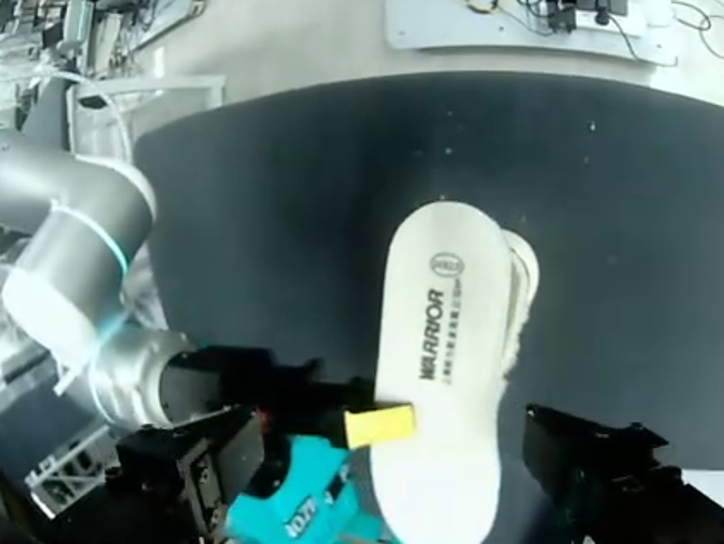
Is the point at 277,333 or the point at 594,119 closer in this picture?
the point at 594,119

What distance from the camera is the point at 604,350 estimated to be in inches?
10.90

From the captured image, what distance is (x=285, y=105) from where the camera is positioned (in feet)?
1.174

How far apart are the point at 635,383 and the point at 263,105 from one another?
493 millimetres

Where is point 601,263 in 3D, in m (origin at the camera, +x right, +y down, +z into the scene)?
(0.200, -0.009, 0.257)

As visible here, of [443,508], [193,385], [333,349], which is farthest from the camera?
[333,349]

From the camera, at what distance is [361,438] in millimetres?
190

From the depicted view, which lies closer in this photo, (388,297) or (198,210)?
(388,297)

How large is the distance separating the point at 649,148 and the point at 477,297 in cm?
20.2

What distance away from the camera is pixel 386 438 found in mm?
194

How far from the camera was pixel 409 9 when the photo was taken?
81.8 cm

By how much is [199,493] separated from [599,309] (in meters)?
0.321

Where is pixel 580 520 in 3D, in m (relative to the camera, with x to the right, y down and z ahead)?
(0.050, 0.058, 0.058)

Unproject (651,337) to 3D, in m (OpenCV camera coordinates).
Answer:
(0.261, 0.057, 0.249)

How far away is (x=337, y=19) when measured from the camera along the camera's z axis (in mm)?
988

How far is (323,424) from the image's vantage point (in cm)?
19.7

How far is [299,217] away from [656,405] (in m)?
0.439

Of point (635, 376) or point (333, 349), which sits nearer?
point (635, 376)

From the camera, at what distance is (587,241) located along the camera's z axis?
0.258 metres

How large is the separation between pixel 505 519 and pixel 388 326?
0.440 m

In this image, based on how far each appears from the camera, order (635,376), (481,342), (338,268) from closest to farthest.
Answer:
(481,342) → (635,376) → (338,268)

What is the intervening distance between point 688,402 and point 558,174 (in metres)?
0.275

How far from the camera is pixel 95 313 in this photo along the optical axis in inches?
9.51
